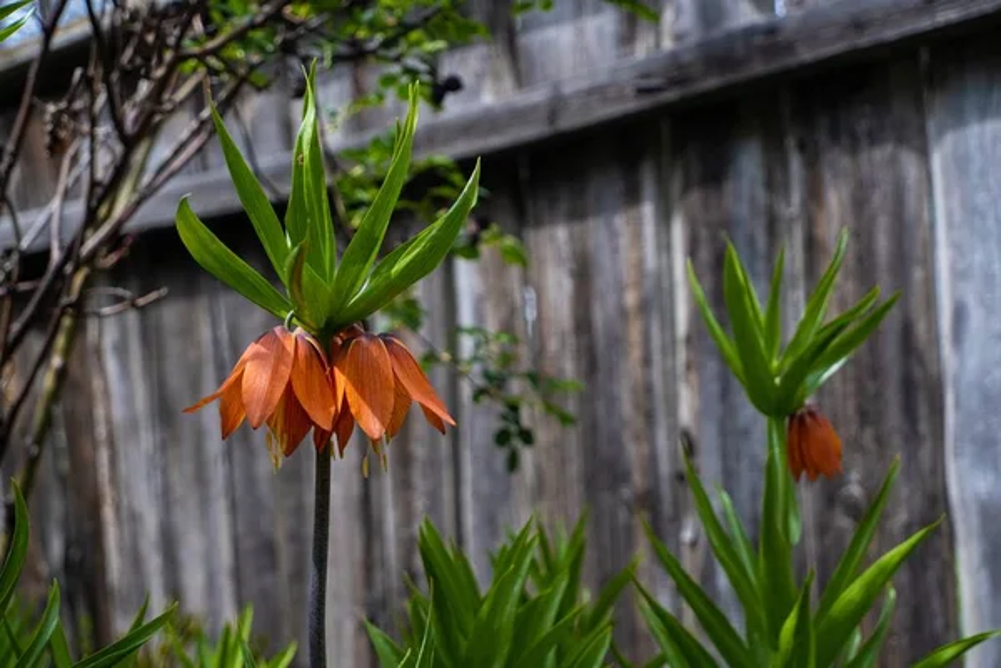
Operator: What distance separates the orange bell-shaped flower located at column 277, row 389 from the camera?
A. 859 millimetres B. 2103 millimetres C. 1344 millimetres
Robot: A
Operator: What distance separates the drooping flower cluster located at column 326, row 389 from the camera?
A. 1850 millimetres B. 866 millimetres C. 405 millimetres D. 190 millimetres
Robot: B
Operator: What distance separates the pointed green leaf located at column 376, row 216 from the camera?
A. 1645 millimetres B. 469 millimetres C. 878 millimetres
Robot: C
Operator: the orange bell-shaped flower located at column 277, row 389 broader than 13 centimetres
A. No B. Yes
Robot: A
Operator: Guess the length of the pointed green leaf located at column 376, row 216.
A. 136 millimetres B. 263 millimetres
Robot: A
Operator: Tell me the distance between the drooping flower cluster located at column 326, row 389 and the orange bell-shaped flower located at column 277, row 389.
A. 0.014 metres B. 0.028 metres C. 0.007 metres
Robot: B
